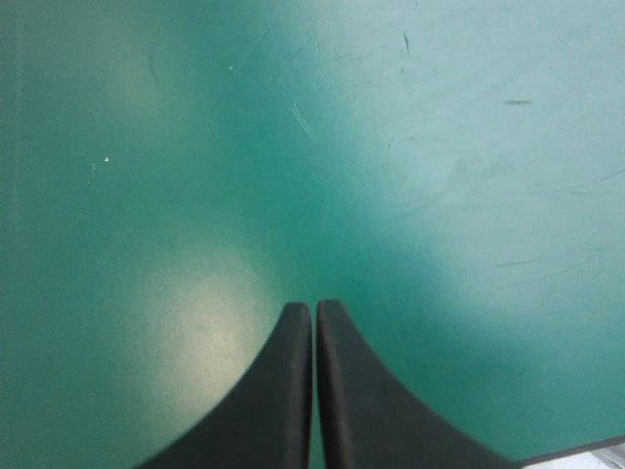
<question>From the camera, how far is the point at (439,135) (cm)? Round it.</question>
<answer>18 centimetres</answer>
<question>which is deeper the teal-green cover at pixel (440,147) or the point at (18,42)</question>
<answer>the point at (18,42)</answer>
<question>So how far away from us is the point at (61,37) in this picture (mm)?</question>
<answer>223 millimetres</answer>
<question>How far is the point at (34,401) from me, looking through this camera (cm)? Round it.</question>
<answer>21 centimetres</answer>
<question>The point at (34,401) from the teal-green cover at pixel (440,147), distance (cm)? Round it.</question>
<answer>20 centimetres</answer>
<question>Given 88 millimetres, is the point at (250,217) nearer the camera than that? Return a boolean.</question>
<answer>false</answer>
